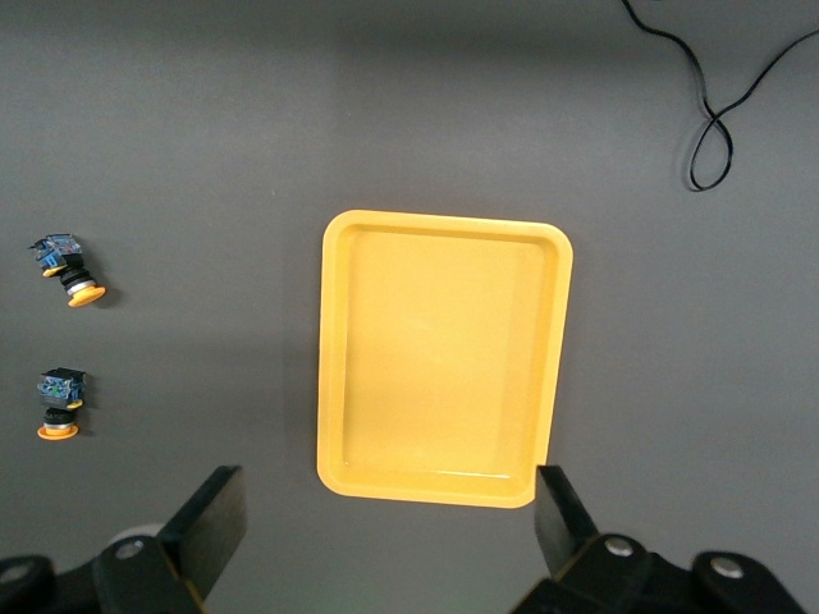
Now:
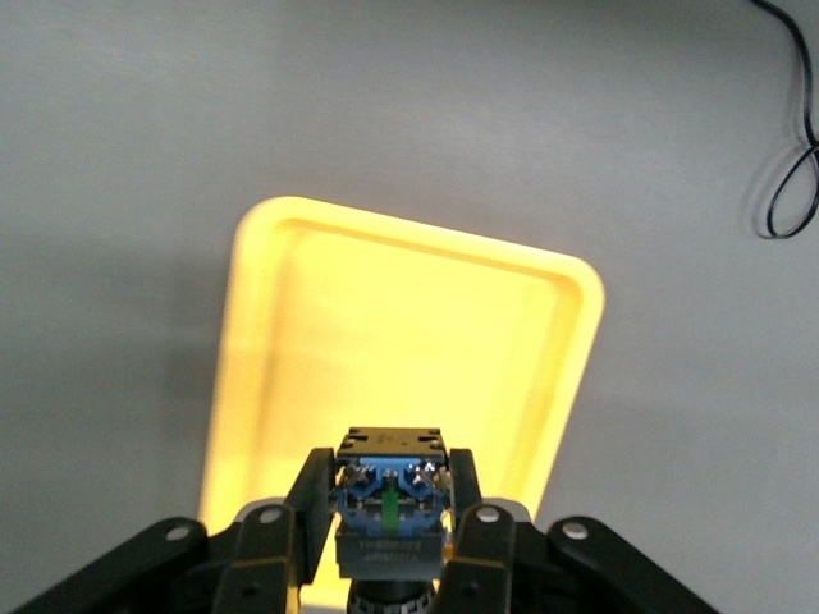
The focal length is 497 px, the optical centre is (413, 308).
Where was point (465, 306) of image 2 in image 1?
[479, 269]
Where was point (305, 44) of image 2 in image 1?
[351, 114]
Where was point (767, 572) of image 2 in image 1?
[759, 457]
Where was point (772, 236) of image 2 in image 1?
[699, 189]
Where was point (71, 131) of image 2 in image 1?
[217, 191]
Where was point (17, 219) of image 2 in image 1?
[190, 250]
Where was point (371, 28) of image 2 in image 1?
[391, 97]
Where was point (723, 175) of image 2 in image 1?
[652, 151]
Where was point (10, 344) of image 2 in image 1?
[190, 331]
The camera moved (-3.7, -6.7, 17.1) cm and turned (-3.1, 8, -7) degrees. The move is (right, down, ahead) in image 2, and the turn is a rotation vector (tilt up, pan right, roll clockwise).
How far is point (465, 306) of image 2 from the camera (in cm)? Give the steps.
In image 1: (479, 269)
Lens distortion: small
With the camera's turn undone = (479, 269) rotated by (3.1, -8, 7) degrees = (415, 246)
Shift in y = 246 - 306 = -60 px
Pixels from centre = 246 - 308 = -62 px
Depth = (focal length * move down - pixels from centre * move ahead) / shift = (497 * (-6.7) - (-62) * 17.1) / (-60) = (-3329.9 - (-1060.2)) / (-60) = -2269.7 / (-60) = 37.8 cm
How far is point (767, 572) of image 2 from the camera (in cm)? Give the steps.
In image 1: (759, 457)
Lens distortion: small
With the camera's turn undone = (759, 457) rotated by (3.1, -8, 7) degrees = (644, 451)
Shift in x = 644 - 767 = -123 px
Pixels from centre = 644 - 413 = 231 px
Depth = (focal length * move right - pixels from centre * move ahead) / shift = (497 * (-3.7) - 231 * 17.1) / (-123) = (-1838.9 - 3950.1) / (-123) = -5789 / (-123) = 47.1 cm
